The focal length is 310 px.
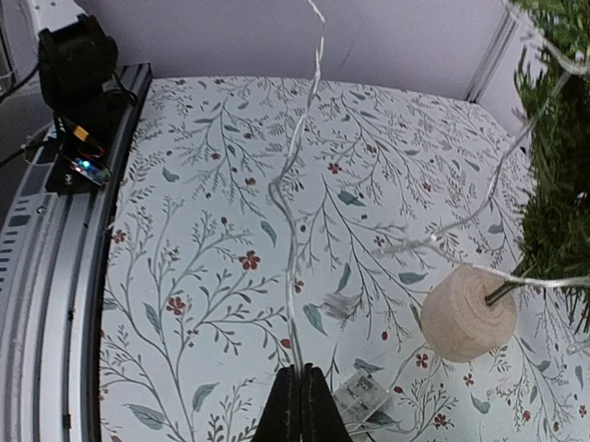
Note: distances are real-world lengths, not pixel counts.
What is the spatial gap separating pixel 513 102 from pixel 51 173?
84.4cm

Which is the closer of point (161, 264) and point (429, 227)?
point (161, 264)

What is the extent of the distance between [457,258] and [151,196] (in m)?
0.339

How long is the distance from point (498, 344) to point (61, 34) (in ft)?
1.616

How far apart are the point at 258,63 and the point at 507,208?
0.496m

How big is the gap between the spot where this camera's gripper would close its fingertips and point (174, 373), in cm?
15.9

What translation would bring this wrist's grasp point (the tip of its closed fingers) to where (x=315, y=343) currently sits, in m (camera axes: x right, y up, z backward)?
(0.014, -0.049, -0.147)

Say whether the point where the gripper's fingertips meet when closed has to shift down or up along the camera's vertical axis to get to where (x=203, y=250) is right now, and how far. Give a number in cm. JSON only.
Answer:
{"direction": "up", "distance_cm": 2.4}

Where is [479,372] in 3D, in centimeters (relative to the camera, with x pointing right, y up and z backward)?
(17.4, -14.6, -23.8)

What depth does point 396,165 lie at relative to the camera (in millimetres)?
403

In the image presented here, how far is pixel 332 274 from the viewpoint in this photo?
283 mm

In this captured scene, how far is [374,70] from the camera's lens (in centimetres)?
59.1

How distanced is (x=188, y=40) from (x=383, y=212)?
443 mm

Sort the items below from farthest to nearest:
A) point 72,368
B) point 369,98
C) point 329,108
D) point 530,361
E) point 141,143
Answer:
point 369,98
point 329,108
point 141,143
point 530,361
point 72,368

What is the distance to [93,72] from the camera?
251mm

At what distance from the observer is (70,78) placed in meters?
0.233

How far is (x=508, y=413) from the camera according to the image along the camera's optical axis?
8.35 inches

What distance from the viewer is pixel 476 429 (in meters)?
0.203

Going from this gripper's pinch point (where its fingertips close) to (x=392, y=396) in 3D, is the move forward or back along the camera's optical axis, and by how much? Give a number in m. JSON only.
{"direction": "forward", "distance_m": 0.126}

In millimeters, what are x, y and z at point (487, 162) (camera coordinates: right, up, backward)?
(326, 97, -463)

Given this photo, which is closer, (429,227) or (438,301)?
(438,301)

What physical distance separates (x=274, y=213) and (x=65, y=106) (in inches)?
10.41

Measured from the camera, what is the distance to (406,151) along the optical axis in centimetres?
42.7

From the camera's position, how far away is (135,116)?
387 millimetres

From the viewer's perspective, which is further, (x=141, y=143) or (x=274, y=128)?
(x=274, y=128)

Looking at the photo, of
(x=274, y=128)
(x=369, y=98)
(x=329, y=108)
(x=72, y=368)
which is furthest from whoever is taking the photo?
(x=369, y=98)

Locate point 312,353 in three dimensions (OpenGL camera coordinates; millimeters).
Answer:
(13, -107, -235)
